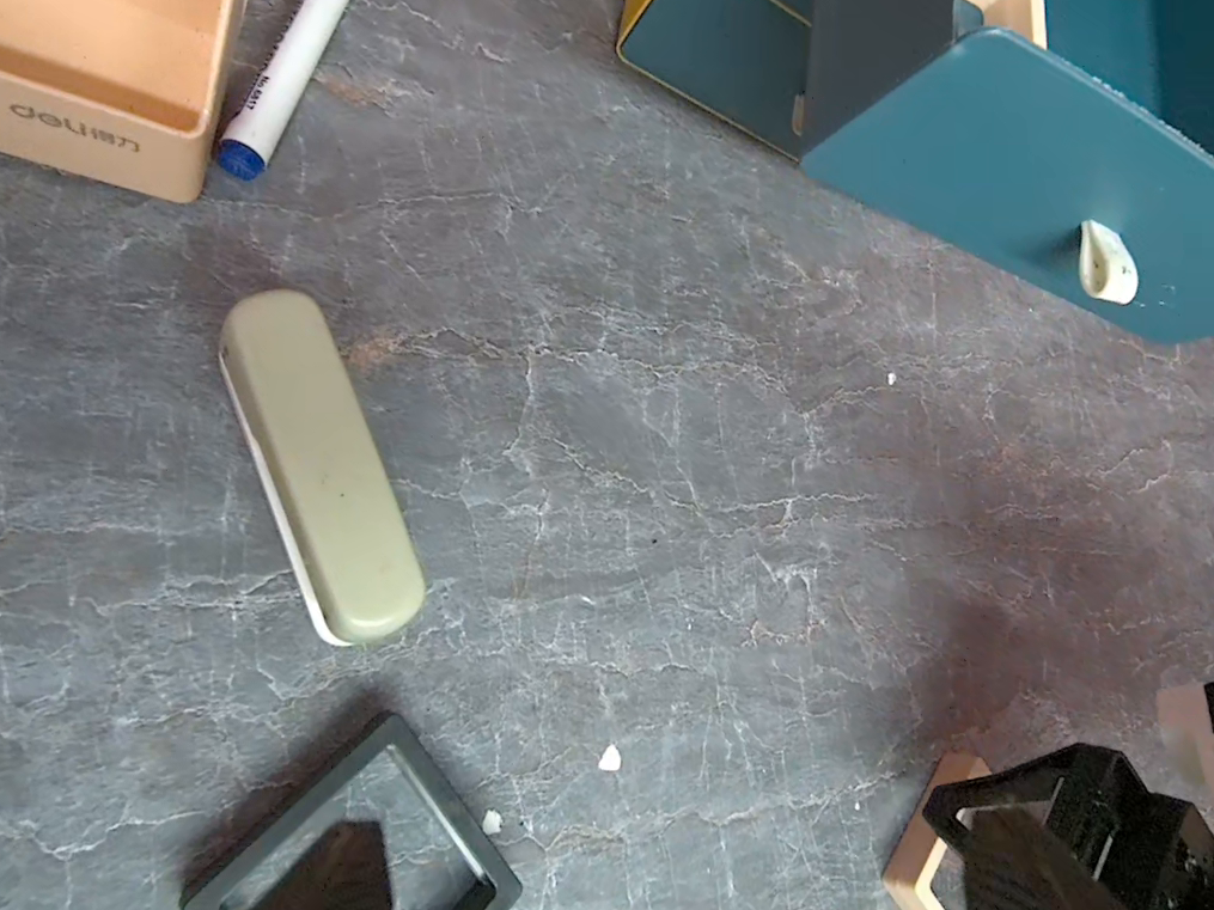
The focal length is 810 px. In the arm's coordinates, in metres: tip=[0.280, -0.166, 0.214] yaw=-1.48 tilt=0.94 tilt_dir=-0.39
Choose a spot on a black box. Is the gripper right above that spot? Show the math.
Black box: pixel (458, 866)
Going straight down, the gripper lands at: (348, 756)
Offset right in the image ≈ 0.043 m
Offset up in the image ≈ -0.035 m
Image right, in the arm's axes = (cos(yaw), sin(yaw)) = (cos(-1.48), sin(-1.48)) = (0.091, -0.996)
Image up, in the arm's axes = (-sin(yaw), cos(yaw)) = (0.996, 0.091)
Move = offset right × image right + offset up × image up = 0.043 × (0.091, -0.996) + (-0.035) × (0.996, 0.091) = (-0.031, -0.046) m
Goal = tip + move = (0.280, -0.166) + (-0.031, -0.046) = (0.249, -0.212) m
Distance to move = √((-0.031)² + (-0.046)²) = 0.055 m
Lined up (within 0.02 m)? 0.055 ≥ 0.02, so no
